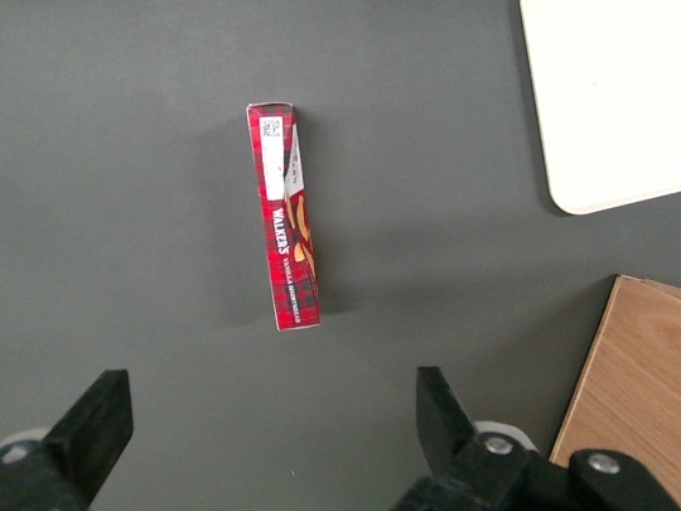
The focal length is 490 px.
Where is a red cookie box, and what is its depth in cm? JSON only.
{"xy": [286, 217], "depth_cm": 44.1}
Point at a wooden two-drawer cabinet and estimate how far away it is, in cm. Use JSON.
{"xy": [643, 391], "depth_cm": 48.2}
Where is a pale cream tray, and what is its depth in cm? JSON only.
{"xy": [624, 71], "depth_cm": 51.6}
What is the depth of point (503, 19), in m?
0.510
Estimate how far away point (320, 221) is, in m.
0.548
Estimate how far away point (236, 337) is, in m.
0.572
